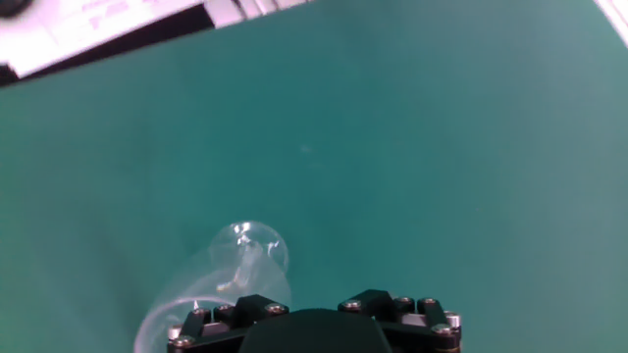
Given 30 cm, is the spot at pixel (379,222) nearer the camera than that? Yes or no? No.
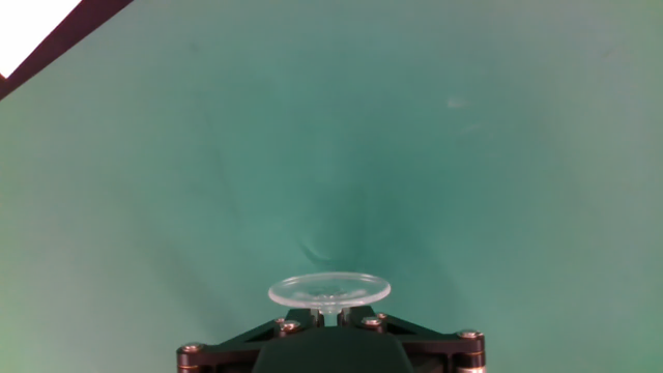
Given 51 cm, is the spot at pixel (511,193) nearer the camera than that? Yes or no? Yes.
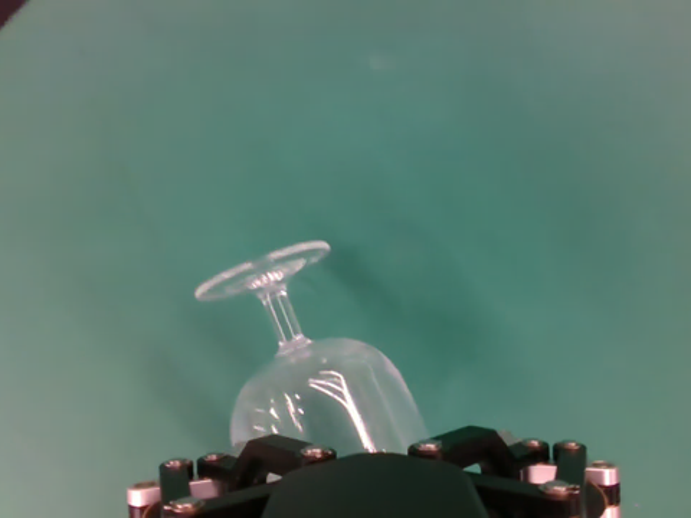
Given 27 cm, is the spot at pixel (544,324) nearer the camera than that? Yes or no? No.
